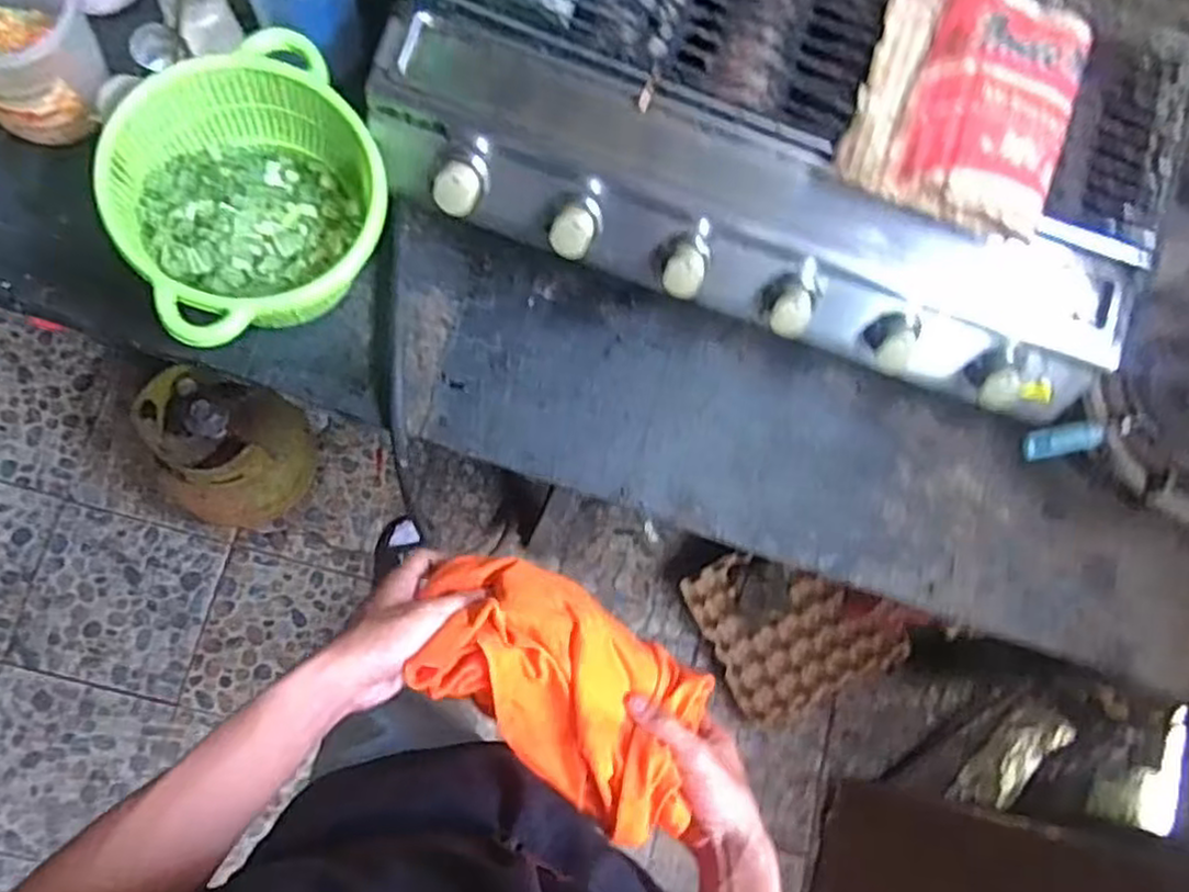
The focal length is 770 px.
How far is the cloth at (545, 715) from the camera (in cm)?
56.6
